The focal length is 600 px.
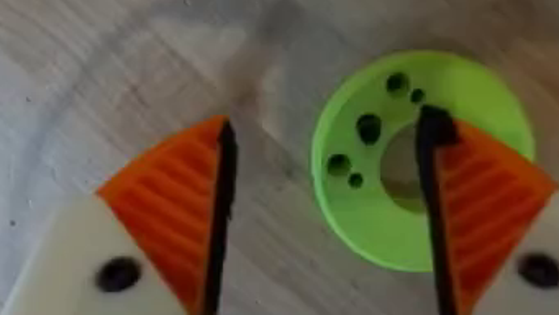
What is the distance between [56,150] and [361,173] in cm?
12.5

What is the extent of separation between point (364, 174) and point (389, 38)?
59 millimetres

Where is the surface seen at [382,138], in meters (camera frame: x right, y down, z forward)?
(0.041, -0.007, 0.234)

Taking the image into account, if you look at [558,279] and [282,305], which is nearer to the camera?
[558,279]

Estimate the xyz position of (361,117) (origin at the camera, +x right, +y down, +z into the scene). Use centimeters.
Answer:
(3.2, -1.6, 23.4)

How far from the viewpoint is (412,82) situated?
0.23 meters

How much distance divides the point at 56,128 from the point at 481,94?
0.17 metres

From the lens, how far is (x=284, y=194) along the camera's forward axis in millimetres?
257

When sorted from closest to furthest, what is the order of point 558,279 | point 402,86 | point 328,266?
point 558,279
point 402,86
point 328,266

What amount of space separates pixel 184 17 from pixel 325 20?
57 millimetres

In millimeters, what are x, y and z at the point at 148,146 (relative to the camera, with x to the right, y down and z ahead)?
(-54, -5, 253)

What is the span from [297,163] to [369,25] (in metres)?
0.07

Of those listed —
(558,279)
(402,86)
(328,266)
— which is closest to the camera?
(558,279)

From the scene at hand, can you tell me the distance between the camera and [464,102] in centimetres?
23.2

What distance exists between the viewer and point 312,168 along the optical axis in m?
0.26

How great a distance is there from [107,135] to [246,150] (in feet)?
0.19

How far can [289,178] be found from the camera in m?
0.26

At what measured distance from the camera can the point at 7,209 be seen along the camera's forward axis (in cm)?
25.6

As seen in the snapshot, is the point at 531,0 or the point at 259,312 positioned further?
the point at 259,312

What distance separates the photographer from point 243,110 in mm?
250

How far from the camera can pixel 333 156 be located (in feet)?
0.78

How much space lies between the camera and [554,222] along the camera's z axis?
0.16m

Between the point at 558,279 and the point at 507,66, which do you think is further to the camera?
the point at 507,66
